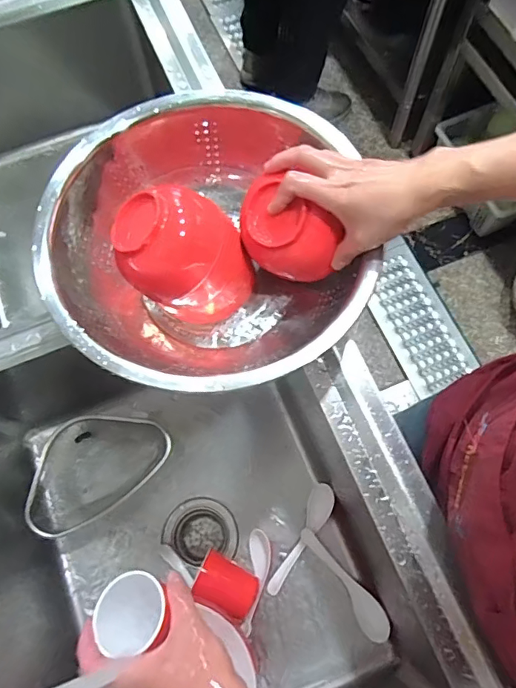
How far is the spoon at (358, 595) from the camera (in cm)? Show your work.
Edges: (307, 528), (383, 643)
Physical span across the view ≈ 19.1 cm
Span in pixels = √((383 - 307)² + (643 - 528)²) = 138 px
Focal length ≈ 500 px
Distance from the camera = focal length · physical span / span in pixels = 500 · 19.1 / 138 = 69.2 cm
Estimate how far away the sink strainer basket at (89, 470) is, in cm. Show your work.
Edges: (26, 523), (159, 425)
Physical span across the view ≈ 24.6 cm
Span in pixels = √((159 - 26)² + (523 - 425)²) = 165 px
Distance from the camera = focal length · physical span / span in pixels = 500 · 24.6 / 165 = 74.5 cm
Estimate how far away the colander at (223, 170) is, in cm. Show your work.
Edges: (32, 249), (382, 249)
Physical span across the view ≈ 38.2 cm
Span in pixels = 382 - 32 = 350 px
Distance from the camera = focal length · physical span / span in pixels = 500 · 38.2 / 350 = 54.6 cm
